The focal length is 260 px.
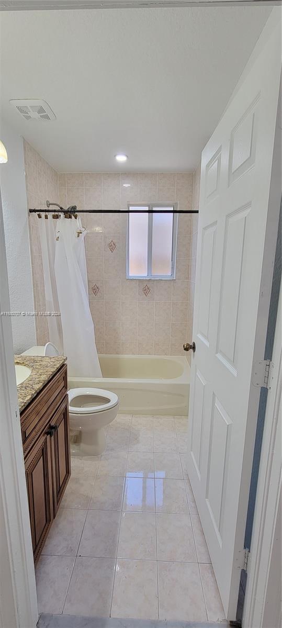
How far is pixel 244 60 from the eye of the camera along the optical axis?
4.07 feet

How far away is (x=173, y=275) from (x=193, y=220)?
2.03 feet

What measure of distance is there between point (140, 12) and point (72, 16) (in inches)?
10.3

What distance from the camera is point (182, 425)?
2332 mm

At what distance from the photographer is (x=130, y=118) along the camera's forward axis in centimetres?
170

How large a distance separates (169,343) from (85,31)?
2613 millimetres

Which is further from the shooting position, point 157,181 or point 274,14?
point 157,181

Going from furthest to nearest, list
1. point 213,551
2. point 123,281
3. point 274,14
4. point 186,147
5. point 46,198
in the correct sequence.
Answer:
point 123,281 → point 46,198 → point 186,147 → point 213,551 → point 274,14

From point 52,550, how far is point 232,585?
2.76ft

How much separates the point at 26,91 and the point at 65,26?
1.66ft

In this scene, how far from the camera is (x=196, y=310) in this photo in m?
1.54

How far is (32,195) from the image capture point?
2.24 meters

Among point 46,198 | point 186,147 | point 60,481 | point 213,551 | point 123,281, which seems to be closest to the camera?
point 213,551

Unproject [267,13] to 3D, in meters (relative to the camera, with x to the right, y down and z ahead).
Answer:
(0.48, -1.14, 1.00)

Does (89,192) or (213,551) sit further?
(89,192)

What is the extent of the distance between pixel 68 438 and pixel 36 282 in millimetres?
1376

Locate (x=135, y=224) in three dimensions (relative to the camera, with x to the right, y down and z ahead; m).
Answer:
(-0.06, -1.01, 2.97)

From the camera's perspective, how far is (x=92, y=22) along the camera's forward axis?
1037mm

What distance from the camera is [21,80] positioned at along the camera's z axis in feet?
4.48

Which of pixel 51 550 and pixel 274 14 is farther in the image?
pixel 51 550

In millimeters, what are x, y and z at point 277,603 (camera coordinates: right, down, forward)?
(425, 899, 817)

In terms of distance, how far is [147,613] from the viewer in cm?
104

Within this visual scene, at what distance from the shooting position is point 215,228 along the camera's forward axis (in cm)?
121
